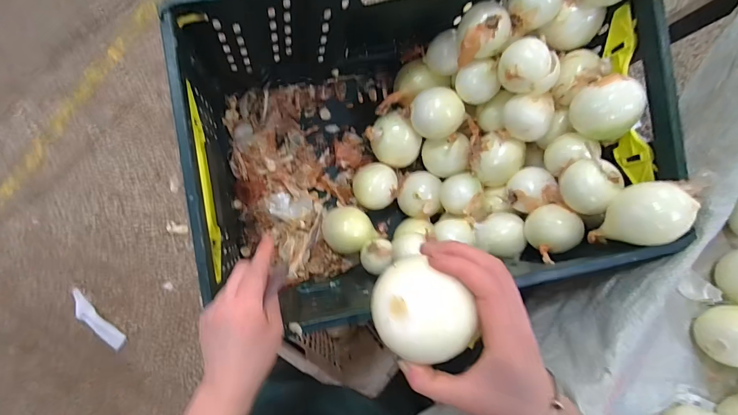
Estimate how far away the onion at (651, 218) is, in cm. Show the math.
Edge pixels: (589, 239), (700, 203)
True span ~ 14.2 cm
Span in the image = sqrt((700 - 589)**2 + (239 - 203)**2) = 117 px
Focal length ~ 360 px
Distance = focal length * true span / span in the image = 360 * 14.2 / 117 = 43.7 cm
